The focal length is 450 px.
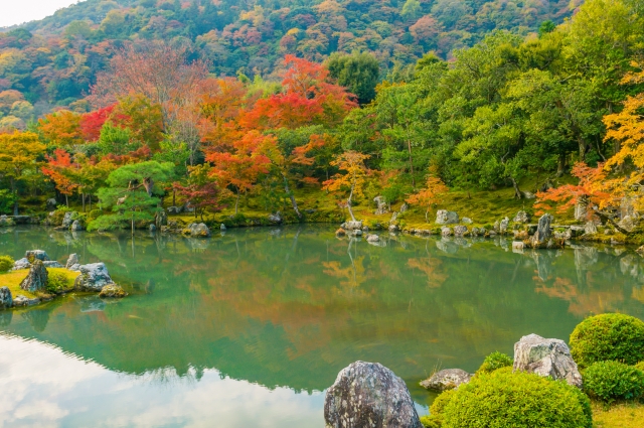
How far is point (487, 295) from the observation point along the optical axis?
11594mm

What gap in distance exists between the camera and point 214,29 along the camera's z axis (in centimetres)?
7138

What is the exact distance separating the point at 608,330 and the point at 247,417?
4.58 m

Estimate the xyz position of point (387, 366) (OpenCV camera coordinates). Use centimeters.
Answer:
(104, 241, 712)

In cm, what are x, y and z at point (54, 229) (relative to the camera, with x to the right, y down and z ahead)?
(-1583, 89, 2664)

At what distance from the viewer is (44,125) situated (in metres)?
32.2

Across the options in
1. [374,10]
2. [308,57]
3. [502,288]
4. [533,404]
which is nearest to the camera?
[533,404]

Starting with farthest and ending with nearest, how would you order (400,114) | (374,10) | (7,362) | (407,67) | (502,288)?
(374,10)
(407,67)
(400,114)
(502,288)
(7,362)

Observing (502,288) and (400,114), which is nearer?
(502,288)

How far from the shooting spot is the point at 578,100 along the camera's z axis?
20.2 metres

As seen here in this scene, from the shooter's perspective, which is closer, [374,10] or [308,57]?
[308,57]

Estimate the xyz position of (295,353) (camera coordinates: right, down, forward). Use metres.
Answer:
(-0.46, 2.42, 7.77)

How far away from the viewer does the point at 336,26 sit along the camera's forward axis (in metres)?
66.9

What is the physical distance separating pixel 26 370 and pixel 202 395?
325 centimetres

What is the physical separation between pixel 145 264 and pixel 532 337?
13973 mm

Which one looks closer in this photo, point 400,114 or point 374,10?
point 400,114

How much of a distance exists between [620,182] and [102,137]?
2643cm

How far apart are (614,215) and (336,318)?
1517cm

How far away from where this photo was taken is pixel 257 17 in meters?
70.6

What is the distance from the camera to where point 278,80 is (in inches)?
1924

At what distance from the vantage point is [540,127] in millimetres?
21141

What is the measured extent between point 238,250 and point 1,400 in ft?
44.3

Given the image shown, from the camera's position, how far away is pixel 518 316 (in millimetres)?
9609
